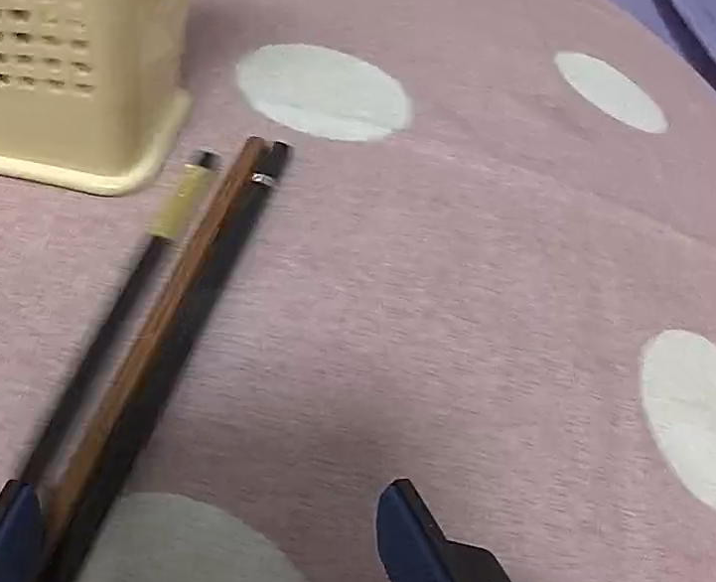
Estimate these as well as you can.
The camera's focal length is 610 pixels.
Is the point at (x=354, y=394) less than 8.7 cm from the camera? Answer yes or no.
No.
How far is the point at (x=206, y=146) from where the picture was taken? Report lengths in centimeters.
The point at (x=206, y=146) sits about 20.1 cm away.
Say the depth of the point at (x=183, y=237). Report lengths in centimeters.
Looks like 17.2 cm.
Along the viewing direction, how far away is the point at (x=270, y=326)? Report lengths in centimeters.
The point at (x=270, y=326) sits about 16.1 cm away.
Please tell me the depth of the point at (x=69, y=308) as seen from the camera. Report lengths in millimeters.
The camera is 148 mm from the point at (x=69, y=308).
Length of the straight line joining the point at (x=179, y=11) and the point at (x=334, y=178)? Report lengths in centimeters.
Approximately 7.5 cm.
